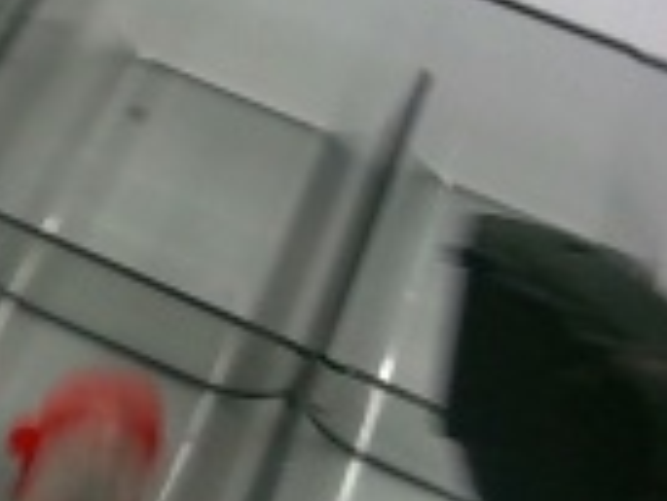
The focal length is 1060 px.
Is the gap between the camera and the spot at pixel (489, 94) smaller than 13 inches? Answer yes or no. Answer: yes
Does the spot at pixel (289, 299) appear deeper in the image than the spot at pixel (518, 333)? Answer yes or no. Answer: yes
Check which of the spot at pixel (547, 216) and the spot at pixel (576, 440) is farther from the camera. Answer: spot at pixel (547, 216)
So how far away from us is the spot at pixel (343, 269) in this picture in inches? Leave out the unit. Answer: 7.6
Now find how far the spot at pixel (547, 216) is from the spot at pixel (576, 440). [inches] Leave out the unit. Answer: 5.2
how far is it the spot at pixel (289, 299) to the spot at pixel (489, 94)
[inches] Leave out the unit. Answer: 1.9
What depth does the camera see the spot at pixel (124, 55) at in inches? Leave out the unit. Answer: 7.9
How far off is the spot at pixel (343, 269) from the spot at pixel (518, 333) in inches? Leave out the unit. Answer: 4.1
